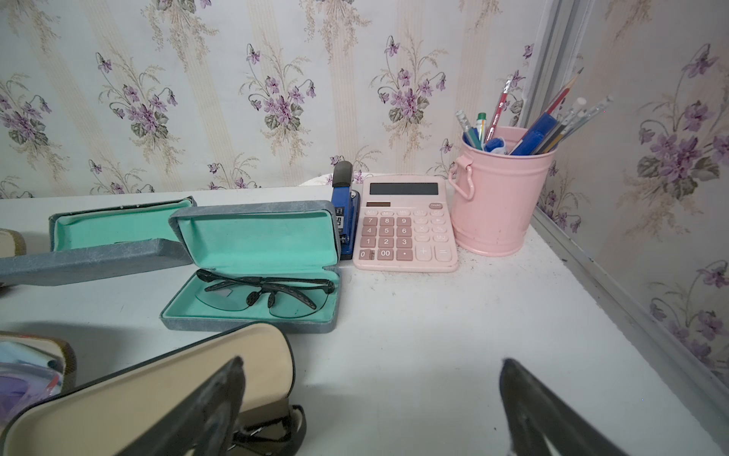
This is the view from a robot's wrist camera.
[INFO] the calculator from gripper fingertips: 10.2 inches
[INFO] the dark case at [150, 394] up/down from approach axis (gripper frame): down: 3.3 inches
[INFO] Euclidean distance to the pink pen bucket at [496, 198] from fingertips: 9.4 inches
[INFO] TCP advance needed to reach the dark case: 1.7 inches
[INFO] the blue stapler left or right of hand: left
